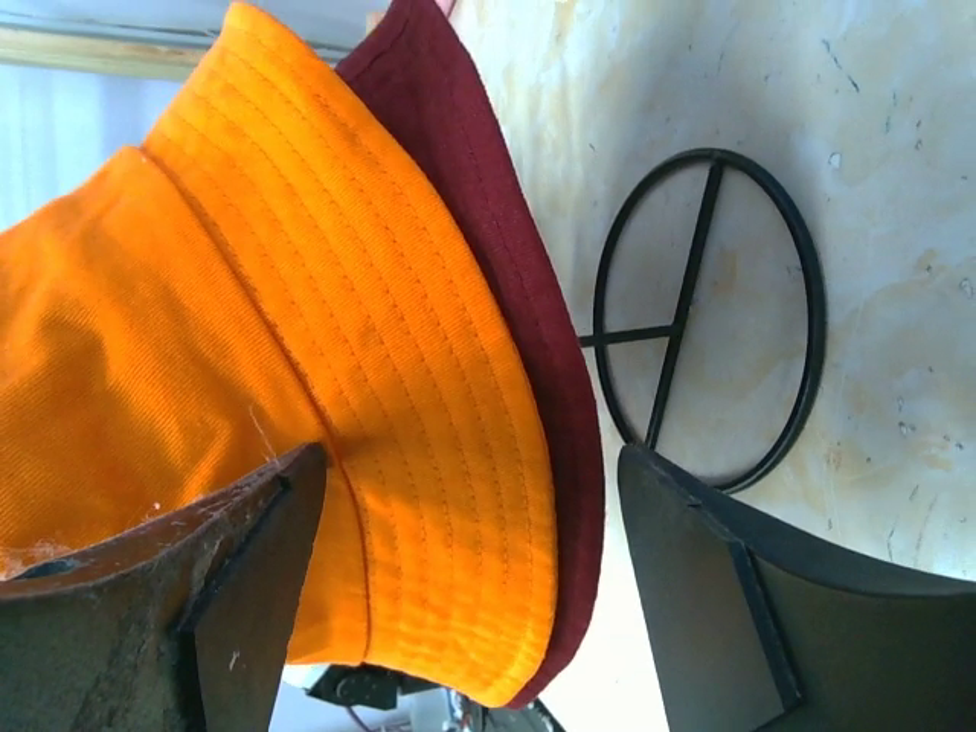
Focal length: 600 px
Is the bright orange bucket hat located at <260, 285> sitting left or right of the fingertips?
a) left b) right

a

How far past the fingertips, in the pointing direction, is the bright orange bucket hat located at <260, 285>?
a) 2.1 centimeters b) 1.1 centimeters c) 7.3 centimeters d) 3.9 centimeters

a

